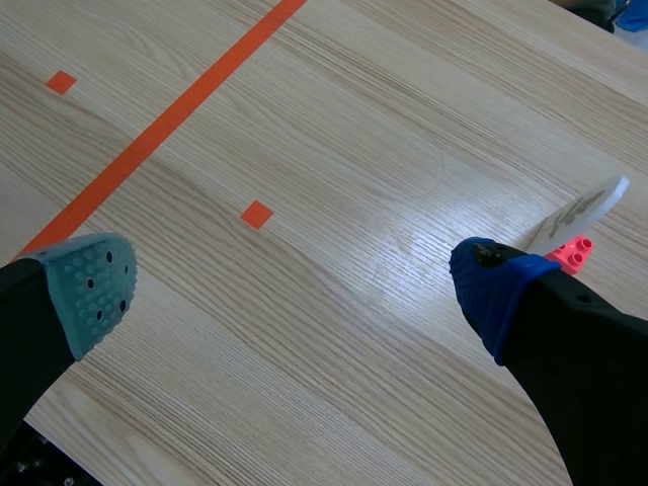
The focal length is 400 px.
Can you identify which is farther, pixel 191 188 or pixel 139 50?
pixel 139 50

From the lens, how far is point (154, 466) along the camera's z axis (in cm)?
26.0

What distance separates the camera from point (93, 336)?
0.094 m

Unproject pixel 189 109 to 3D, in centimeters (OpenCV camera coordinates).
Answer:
(-12.6, -11.8, 35.3)

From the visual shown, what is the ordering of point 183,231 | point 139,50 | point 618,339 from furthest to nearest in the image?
point 139,50 → point 183,231 → point 618,339

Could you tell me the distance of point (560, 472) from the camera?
280 mm

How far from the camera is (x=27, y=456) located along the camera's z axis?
0.257 m

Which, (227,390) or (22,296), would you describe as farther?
(227,390)

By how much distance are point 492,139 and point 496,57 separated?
10.2 centimetres

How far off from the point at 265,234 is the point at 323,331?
0.295 feet

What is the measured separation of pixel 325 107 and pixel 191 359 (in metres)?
0.244

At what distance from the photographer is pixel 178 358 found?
284 millimetres

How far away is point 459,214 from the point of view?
34.2 centimetres

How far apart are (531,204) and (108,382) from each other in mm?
368

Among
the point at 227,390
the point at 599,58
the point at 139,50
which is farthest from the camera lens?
the point at 599,58

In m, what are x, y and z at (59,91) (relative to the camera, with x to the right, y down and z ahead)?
(-0.241, -0.133, 0.348)

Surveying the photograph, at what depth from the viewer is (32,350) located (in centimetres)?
7.7

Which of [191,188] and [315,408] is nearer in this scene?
[315,408]

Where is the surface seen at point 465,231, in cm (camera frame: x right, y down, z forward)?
(11.5, -0.8, 33.7)

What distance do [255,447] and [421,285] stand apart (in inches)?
6.71

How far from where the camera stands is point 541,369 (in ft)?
0.265

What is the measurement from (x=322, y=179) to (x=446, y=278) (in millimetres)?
132

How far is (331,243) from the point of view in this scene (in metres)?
0.323
